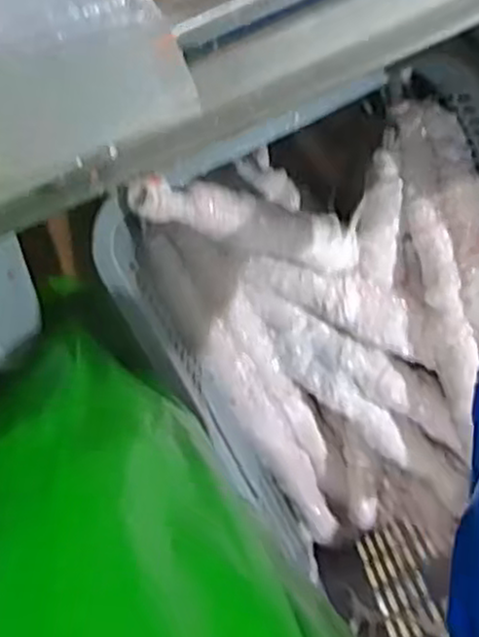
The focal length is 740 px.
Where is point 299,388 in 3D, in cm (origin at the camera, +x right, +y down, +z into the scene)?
(6.5, 7.1, 81.8)

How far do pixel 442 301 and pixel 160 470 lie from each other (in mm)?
401

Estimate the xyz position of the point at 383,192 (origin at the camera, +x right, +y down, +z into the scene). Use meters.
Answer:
(0.139, -0.123, 0.701)

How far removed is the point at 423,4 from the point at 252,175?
1.084 feet

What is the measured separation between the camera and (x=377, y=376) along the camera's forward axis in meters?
0.768

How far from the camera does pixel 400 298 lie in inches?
29.39

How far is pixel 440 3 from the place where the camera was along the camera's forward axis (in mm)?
443

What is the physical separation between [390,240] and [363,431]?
0.212 m

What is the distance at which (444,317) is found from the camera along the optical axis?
70.5 cm

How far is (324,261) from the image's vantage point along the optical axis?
69.9 centimetres

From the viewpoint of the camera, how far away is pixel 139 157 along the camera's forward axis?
461 millimetres

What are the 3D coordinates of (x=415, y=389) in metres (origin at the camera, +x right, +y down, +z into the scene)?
(0.180, 0.069, 0.776)

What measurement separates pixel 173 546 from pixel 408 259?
489 mm

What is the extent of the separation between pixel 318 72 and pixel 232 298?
315 millimetres

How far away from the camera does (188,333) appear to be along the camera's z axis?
738 millimetres

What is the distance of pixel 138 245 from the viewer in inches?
28.11

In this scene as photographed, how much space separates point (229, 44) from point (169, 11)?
3.6 centimetres

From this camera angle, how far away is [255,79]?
446mm
